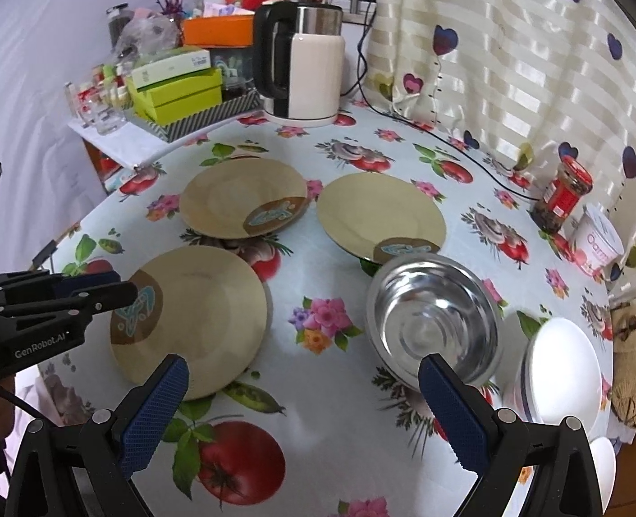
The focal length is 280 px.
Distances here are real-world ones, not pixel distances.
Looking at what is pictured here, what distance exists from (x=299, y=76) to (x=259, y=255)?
1.062ft

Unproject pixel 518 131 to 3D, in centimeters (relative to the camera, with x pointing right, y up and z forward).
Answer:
(40.1, 25.9, 40.3)

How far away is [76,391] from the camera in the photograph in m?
0.16

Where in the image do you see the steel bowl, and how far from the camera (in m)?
(433, 321), 0.240 m

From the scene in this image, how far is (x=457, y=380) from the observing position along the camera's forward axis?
8.3 centimetres

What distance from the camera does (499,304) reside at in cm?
25.9

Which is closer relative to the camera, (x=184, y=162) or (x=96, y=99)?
(x=184, y=162)

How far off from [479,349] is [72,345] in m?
0.29

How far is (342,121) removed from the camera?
498mm

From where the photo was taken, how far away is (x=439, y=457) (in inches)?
6.39

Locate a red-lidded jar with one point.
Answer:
[566,194]

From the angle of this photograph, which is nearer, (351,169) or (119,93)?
(351,169)

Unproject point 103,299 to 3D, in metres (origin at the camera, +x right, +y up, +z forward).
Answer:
(-0.141, -0.025, 0.142)

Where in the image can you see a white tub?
(602,239)

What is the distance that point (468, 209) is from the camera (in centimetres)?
35.7

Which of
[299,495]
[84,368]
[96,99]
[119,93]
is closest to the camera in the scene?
[299,495]

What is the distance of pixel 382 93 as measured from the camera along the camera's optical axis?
20.42 inches

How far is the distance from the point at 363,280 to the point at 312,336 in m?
0.08

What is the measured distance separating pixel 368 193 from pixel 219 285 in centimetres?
20.7

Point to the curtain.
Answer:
[505,60]

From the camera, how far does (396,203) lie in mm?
325
